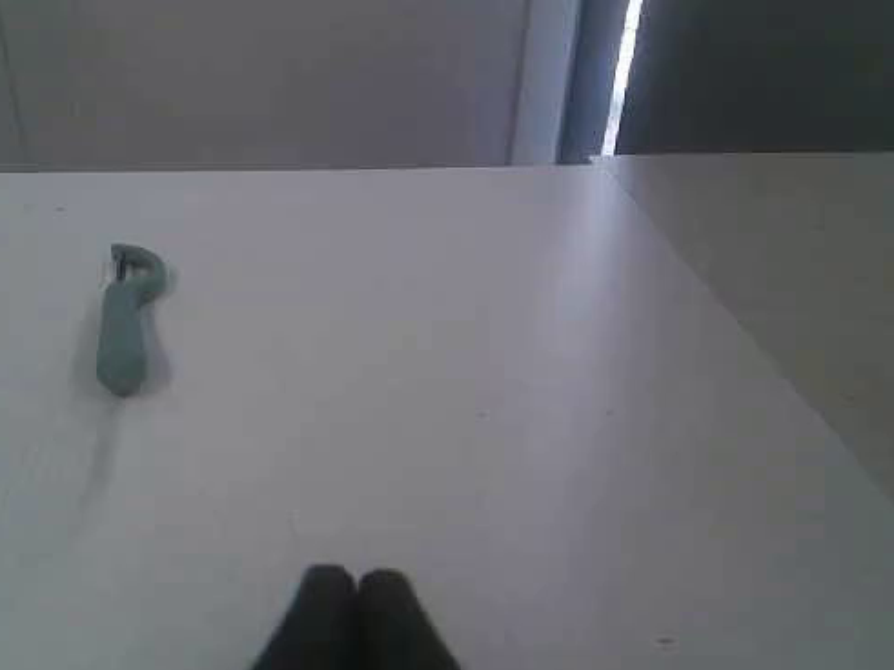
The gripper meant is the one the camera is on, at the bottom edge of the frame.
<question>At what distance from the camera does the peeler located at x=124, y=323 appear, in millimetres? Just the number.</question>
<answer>489</answer>
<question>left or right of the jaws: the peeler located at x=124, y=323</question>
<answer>left</answer>
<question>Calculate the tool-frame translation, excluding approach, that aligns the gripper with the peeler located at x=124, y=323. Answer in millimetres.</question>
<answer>left: 121, down: 61</answer>
